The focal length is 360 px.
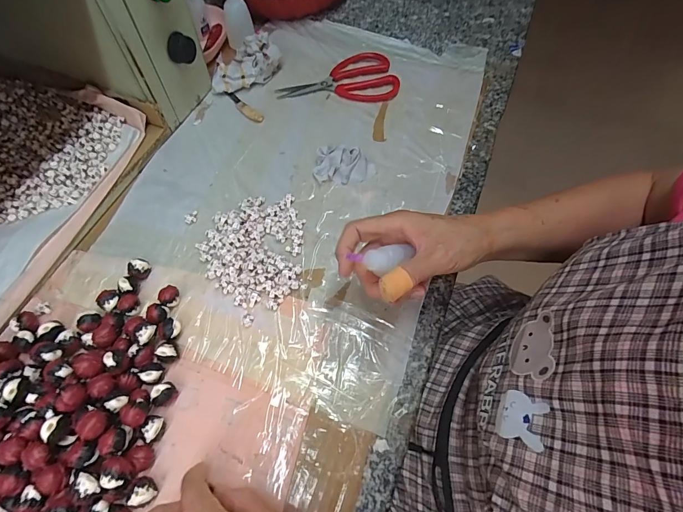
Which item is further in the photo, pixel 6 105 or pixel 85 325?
pixel 6 105

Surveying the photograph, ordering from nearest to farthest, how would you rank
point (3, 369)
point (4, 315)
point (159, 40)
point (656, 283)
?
1. point (656, 283)
2. point (3, 369)
3. point (4, 315)
4. point (159, 40)

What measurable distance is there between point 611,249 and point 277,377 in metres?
0.278

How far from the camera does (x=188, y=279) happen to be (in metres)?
0.357

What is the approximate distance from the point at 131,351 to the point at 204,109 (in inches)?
13.29

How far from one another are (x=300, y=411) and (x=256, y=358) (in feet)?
0.197

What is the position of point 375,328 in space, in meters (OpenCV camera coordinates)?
(0.032, 0.069, 0.339)

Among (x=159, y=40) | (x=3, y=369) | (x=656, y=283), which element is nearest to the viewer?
(x=656, y=283)

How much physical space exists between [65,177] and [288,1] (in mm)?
436

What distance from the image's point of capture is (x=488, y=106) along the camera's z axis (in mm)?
516

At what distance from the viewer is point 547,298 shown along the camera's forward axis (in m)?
0.279

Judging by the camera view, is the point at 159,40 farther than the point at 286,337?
Yes

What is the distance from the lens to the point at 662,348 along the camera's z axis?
184mm

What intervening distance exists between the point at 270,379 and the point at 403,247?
0.534 ft

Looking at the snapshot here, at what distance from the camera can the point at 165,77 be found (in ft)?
1.372

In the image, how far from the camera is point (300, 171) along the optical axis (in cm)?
42.8

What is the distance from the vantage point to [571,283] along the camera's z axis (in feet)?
0.904

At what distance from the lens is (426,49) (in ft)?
1.914

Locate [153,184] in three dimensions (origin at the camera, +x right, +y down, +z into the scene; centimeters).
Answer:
(-22.2, -8.3, 41.1)

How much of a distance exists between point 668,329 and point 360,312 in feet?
0.707

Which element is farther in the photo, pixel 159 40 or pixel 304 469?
pixel 159 40

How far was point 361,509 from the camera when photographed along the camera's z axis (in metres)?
0.275

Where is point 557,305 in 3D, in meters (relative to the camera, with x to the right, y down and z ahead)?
(0.154, 0.036, 0.264)
